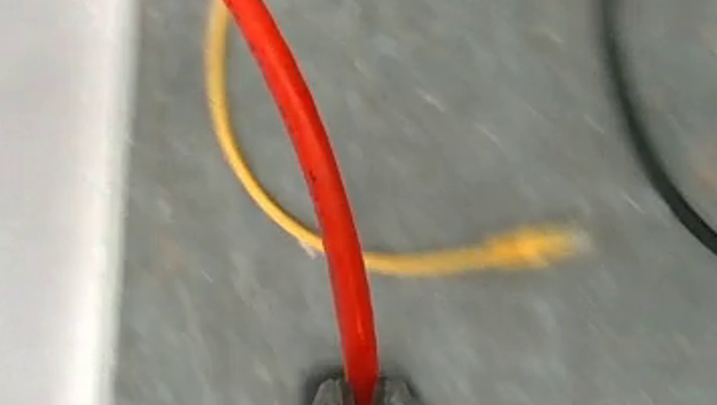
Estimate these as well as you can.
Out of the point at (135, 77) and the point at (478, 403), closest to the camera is the point at (478, 403).
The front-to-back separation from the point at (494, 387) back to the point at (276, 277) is 59 mm.
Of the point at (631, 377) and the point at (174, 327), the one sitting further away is the point at (174, 327).
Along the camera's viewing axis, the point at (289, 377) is 431 mm out.
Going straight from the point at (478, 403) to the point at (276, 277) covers 119 mm.
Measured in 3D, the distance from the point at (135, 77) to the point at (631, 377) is 296 mm.
